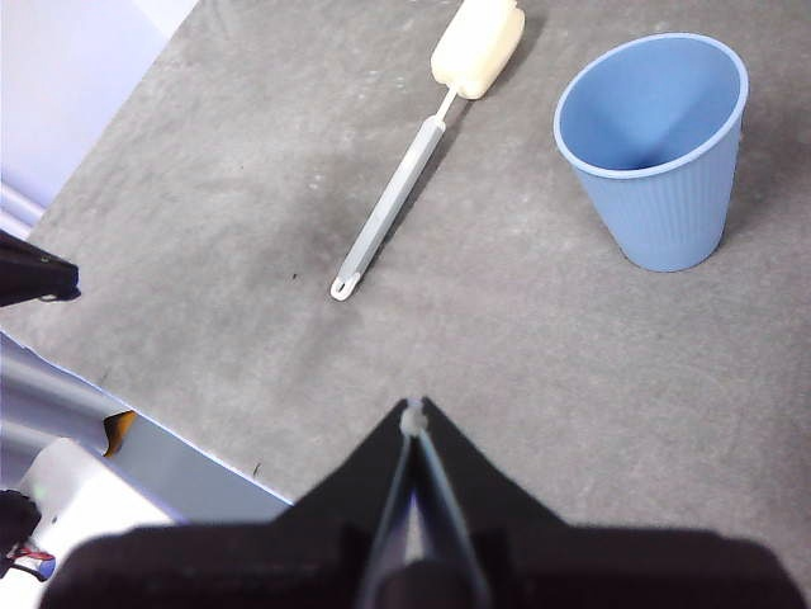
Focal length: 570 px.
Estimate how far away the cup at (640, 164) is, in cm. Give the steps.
Real span ~ 11.2 cm
Opposite edges: (625, 254), (662, 35)
Span in the image = sqrt((662 - 625)**2 + (254 - 35)**2) = 222 px
Depth = focal length * real span / span in the image = 570 * 11.2 / 222 = 28.8 cm
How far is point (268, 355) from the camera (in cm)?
44.3
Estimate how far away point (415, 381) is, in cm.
37.3
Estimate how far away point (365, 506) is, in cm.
8.4
